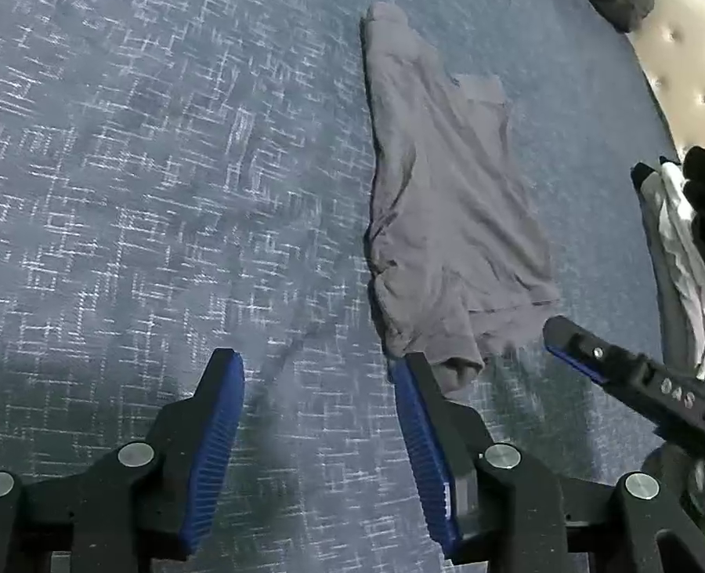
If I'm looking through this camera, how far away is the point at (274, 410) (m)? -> 0.227 meters.
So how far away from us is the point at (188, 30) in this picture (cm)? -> 23.3 centimeters.
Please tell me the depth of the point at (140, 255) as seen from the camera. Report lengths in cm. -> 20.2 centimeters.
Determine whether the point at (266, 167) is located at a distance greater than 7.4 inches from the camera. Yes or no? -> Yes.
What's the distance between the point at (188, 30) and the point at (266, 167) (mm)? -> 93 millimeters.
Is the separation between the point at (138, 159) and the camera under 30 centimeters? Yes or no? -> Yes.
